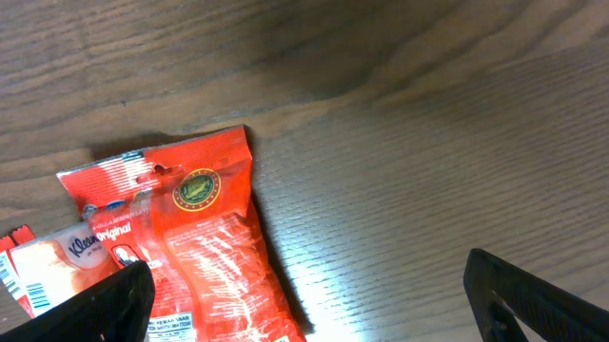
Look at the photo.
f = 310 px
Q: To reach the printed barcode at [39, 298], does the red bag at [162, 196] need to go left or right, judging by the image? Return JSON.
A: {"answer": "left"}
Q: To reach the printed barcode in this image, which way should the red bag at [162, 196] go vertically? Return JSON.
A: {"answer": "down"}
